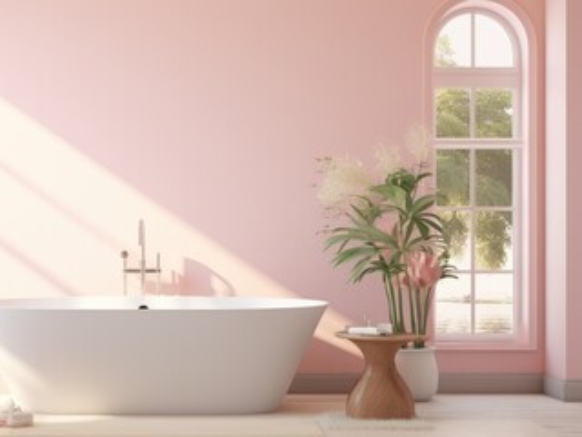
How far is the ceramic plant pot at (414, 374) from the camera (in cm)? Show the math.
Opposite edges: (417, 347), (417, 402)
Real size: about 32.2 cm
Size in the image = 402 - 347 = 55 px
Focal length: about 1310 px
Distance from the camera = focal length * real size / size in the image = 1310 * 32.2 / 55 = 766.9 cm
